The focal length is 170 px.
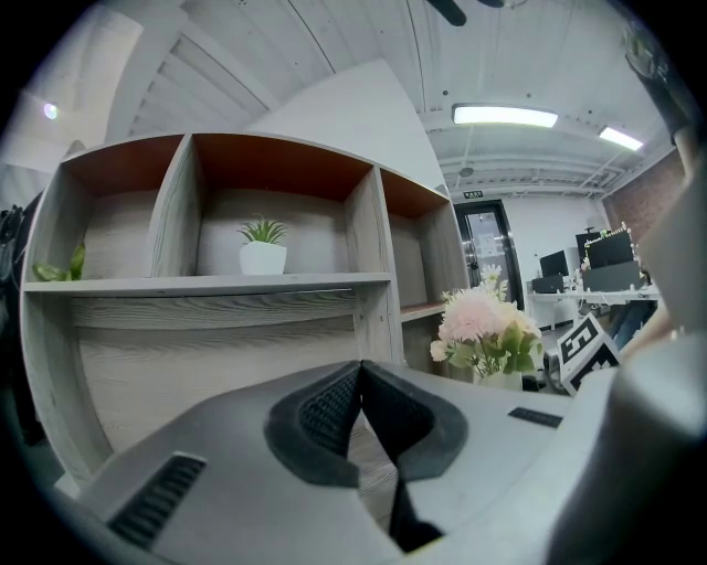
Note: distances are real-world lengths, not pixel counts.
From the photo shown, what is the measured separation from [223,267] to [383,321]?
289mm

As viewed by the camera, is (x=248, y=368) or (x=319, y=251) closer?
(x=248, y=368)

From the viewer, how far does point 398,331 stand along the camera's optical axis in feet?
0.779

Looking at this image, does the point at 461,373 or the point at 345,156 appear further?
the point at 461,373

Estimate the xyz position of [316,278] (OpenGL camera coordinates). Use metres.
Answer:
(-0.046, 0.003, -0.190)

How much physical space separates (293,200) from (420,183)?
28.0 cm

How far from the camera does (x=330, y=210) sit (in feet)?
1.189

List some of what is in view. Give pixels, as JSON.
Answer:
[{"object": "flowers", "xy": [486, 326]}]

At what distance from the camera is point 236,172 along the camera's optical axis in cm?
22.6

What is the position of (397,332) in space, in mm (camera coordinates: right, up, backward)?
(60, -76, -236)

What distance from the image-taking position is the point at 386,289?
25.1cm

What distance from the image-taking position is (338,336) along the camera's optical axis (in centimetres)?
32.7

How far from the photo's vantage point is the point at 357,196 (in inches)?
12.63

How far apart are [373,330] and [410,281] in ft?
0.714

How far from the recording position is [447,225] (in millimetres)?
402

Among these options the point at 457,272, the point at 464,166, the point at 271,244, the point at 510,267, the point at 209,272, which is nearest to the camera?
the point at 271,244

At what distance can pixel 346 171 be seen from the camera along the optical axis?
27.8 centimetres

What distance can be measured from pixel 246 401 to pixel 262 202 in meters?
0.345
